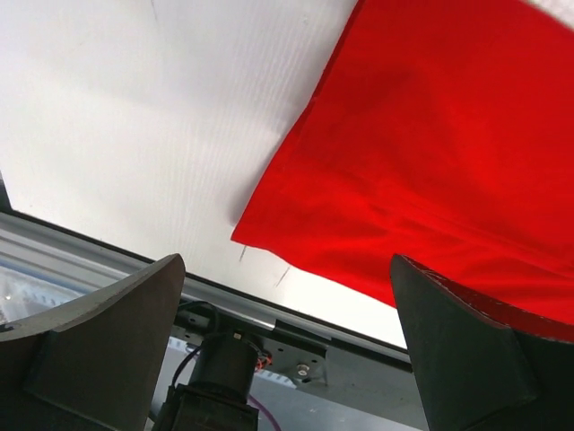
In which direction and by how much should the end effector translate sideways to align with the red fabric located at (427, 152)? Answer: Roughly 7.9 centimeters to the right for the red fabric located at (427, 152).
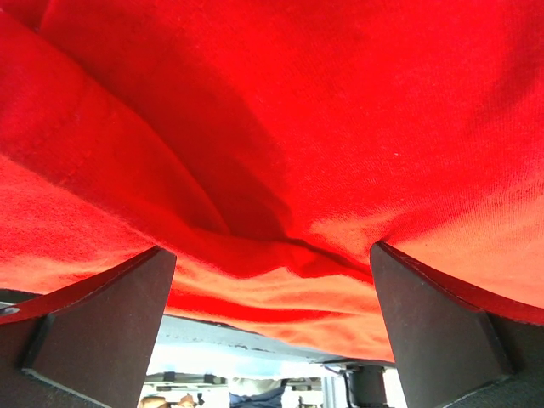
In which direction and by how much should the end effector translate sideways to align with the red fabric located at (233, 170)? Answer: Roughly 1.1 centimeters to the left for the red fabric located at (233, 170).
